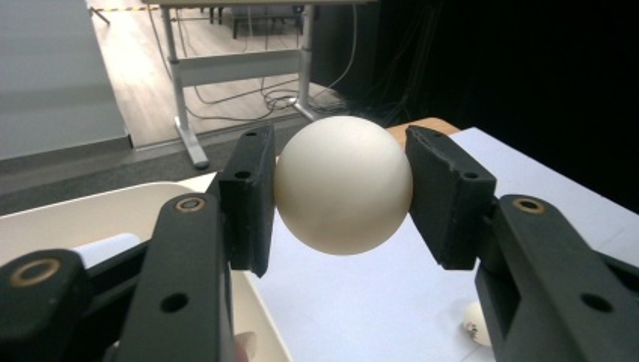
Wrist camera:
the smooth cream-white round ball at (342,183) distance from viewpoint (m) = 0.097
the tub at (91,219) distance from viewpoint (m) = 0.226
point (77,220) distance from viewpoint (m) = 0.222
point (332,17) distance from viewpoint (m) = 1.966
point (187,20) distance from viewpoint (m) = 3.784
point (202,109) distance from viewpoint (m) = 2.116
